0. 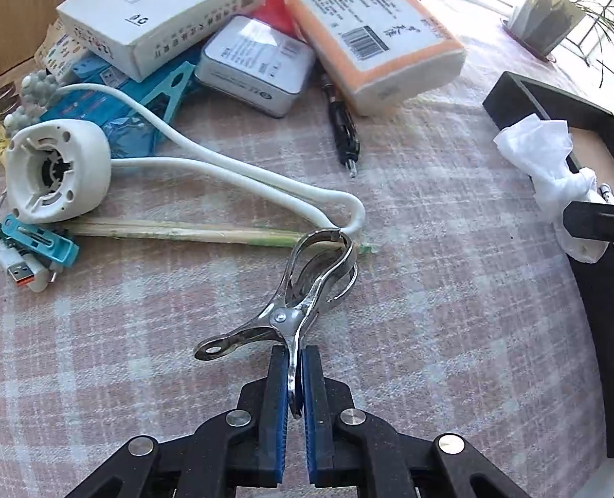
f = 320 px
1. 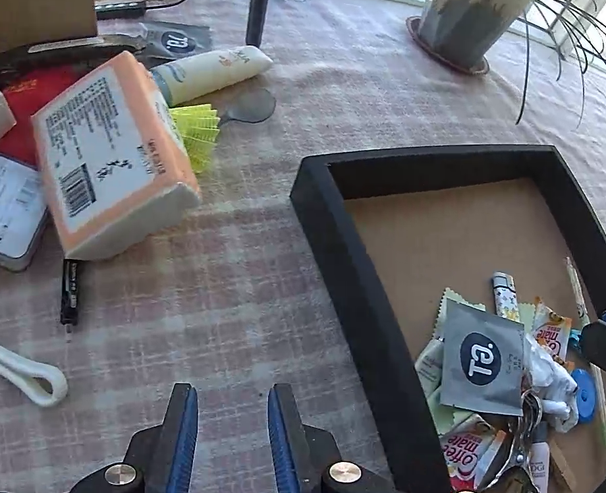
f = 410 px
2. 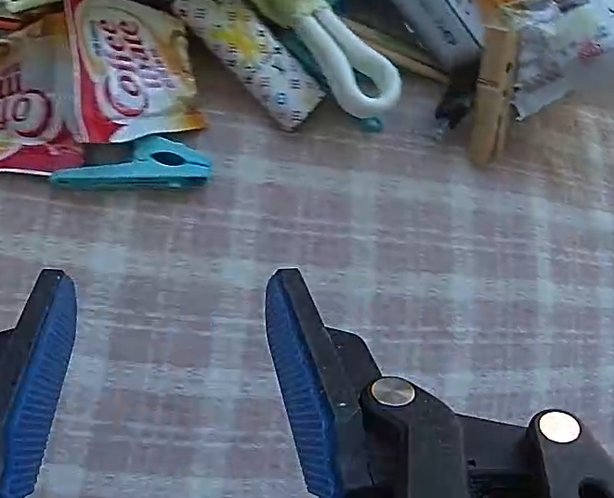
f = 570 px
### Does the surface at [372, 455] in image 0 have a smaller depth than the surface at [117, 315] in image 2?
yes

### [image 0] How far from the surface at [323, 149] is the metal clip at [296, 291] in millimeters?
118

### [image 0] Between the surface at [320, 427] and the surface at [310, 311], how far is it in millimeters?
69

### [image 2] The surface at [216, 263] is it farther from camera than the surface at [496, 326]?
no

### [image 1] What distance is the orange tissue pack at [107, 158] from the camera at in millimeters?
204

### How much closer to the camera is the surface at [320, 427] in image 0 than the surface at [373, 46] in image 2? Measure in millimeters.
142

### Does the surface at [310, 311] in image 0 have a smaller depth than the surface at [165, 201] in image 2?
yes

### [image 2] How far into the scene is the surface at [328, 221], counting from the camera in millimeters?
201

